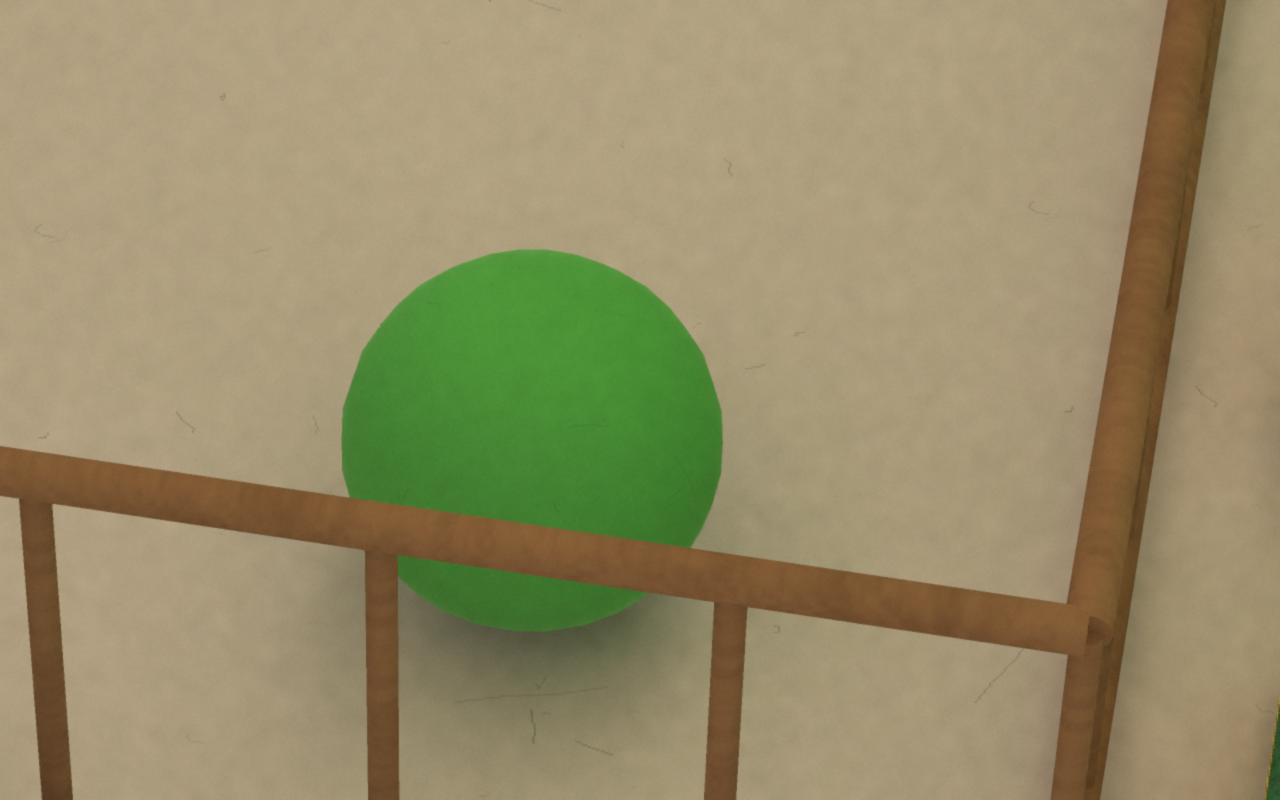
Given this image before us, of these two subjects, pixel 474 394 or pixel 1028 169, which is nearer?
pixel 474 394

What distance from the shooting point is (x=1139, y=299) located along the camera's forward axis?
81.3cm

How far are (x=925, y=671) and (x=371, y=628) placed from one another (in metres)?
0.13

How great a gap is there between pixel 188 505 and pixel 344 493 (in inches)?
5.31

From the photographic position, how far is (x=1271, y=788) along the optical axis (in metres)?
0.85

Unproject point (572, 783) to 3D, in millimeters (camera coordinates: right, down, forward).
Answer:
(-10, 56, 882)

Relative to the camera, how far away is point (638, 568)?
30.68 inches

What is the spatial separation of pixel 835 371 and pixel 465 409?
0.10 m

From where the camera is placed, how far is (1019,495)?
923 millimetres

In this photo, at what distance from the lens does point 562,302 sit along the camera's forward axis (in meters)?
0.87

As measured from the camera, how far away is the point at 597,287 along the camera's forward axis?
34.46 inches

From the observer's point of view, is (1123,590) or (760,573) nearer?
(760,573)

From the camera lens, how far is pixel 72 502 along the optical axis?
31.03 inches

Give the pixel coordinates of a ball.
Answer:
(534, 423)

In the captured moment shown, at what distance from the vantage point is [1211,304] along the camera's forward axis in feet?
3.12

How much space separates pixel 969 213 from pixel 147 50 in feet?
0.45

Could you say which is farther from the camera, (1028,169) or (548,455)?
(1028,169)

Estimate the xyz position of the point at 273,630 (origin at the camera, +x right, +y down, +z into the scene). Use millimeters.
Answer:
(-55, 35, 901)
